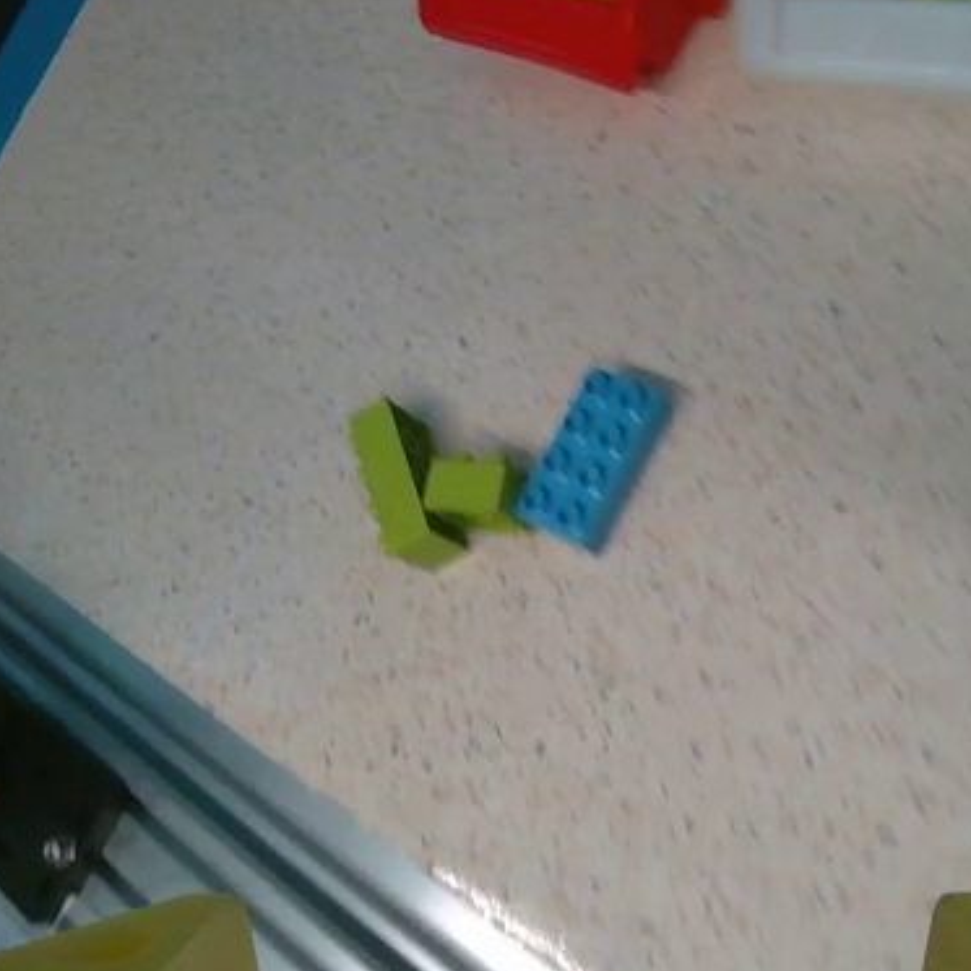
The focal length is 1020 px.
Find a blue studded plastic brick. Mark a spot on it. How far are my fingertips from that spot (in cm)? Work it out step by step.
Where the fingertips would meet: pixel (586, 943), depth: about 9.3 cm
Blue studded plastic brick: pixel (581, 482), depth: about 36.9 cm
Forward = object depth - fingertip depth = 36.9 - 9.3 = 27.6 cm
Right of the fingertips: about 0.2 cm
Down from the fingertips: about -6.4 cm
Straight-line distance = sqrt(forward^2 + right^2 + down^2) = sqrt(27.6^2 + 0.2^2 + (-6.4)^2) = 28.3 cm
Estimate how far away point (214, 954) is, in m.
0.084
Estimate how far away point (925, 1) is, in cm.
33.4
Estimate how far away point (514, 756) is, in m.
0.377
